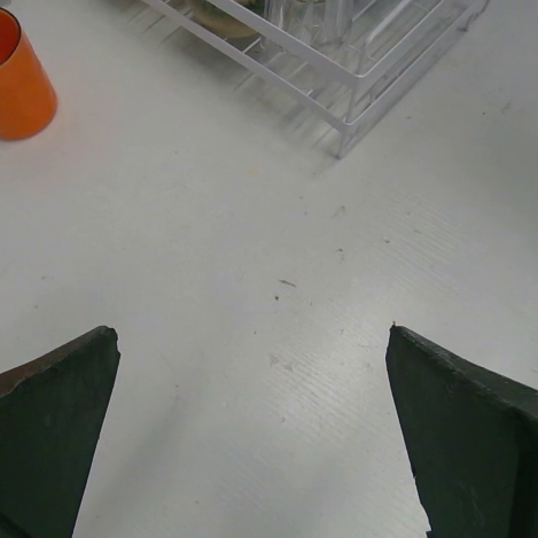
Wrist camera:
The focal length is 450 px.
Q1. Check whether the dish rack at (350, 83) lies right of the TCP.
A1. Yes.

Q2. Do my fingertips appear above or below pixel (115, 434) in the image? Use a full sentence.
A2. The fingertips appear above pixel (115, 434) in the image.

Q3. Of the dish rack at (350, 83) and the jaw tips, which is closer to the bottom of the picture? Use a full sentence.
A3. The jaw tips are nearer the bottom of the picture than the dish rack at (350, 83).

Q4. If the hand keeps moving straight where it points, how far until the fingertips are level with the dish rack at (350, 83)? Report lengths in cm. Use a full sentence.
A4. In the gripper's forward direction, the gap from the tips to the dish rack at (350, 83) measures 25 centimeters.

